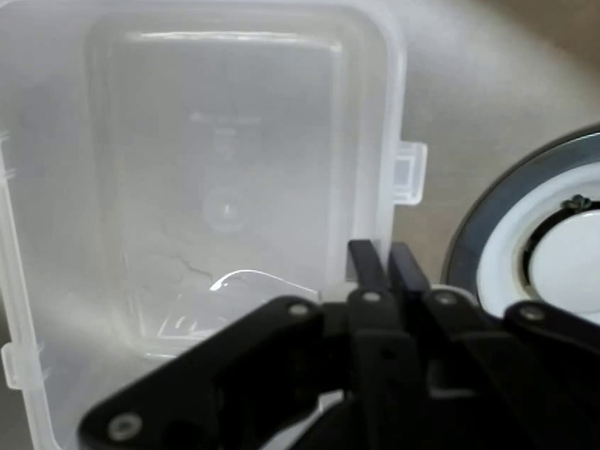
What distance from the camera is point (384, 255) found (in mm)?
161

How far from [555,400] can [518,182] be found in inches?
9.25

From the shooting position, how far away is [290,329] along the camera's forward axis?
0.113 metres

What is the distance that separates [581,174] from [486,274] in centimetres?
8.2

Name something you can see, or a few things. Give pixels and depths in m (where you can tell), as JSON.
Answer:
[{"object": "translucent whitish plastic bowl", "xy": [223, 153]}, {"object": "brushed stainless-steel sink", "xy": [469, 68], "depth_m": 0.262}]

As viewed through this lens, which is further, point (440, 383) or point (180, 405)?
point (440, 383)

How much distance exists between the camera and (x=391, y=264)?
15.4 centimetres

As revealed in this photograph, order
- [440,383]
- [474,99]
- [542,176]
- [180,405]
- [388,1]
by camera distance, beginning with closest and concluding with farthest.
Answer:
[180,405]
[440,383]
[388,1]
[474,99]
[542,176]

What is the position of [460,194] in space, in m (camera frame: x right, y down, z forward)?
(0.090, -0.018, 0.298)

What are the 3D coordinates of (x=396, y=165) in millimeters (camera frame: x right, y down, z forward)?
(31, -19, 169)

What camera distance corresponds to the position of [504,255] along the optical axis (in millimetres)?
339

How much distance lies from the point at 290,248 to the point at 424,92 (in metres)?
0.105

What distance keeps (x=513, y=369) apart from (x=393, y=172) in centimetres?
8.5

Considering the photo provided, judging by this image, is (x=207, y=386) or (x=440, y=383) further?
(x=440, y=383)

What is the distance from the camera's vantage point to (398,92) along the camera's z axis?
0.547 ft

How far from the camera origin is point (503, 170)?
0.291 meters

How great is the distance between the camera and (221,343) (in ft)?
0.353

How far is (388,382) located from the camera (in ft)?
0.298
